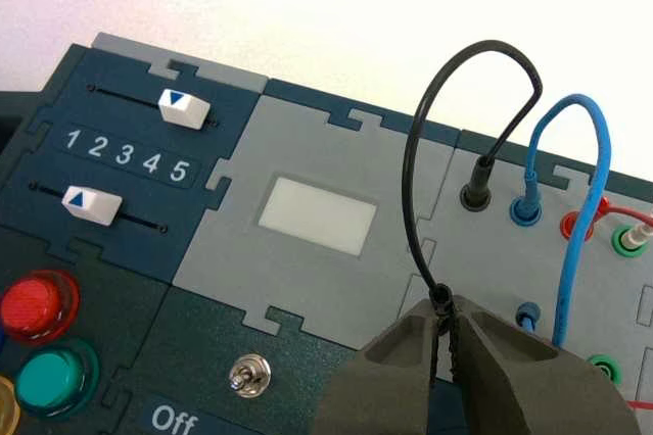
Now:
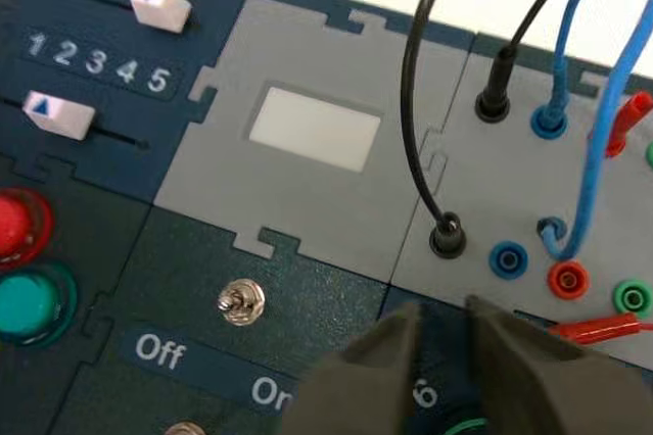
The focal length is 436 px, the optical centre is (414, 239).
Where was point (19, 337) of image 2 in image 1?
[45, 410]
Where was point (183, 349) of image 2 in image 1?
[195, 420]
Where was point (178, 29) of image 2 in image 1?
[198, 126]
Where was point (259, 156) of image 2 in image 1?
[267, 240]
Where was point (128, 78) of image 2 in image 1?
[152, 168]
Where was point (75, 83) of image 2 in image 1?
[104, 172]
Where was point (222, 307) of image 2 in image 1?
[231, 381]
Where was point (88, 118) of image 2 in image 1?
[115, 206]
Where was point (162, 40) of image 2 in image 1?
[184, 135]
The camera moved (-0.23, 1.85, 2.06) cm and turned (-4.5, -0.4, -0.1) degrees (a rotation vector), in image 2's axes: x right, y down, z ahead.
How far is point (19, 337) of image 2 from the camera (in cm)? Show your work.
Same point in image 1: (45, 410)
Lens distortion: small
Without the rotation = (45, 410) rotated by (4.5, 0.4, 0.1) degrees = (60, 370)
Shift in x = 60 - 19 = 41 px
Pixels from centre = 60 - 414 = -354 px
Depth = (focal length * move right - pixels from centre * move ahead) / shift = (436 * (-0.23) - (-354) * 2.06) / 41 = (-100.28 - (-729.24)) / 41 = 628.96 / 41 = 15.3 cm
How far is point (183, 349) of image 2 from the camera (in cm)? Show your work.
Same point in image 1: (195, 420)
Lens distortion: small
Without the rotation = (195, 420) rotated by (4.5, 0.4, 0.1) degrees = (205, 380)
Shift in y = 380 - 349 = 31 px
Pixels from centre = 380 - 239 = 141 px
Depth = (focal length * move down - pixels from centre * move ahead) / shift = (436 * 1.85 - 141 * 2.06) / 31 = (806.6 - 290.46) / 31 = 516.14 / 31 = 16.6 cm
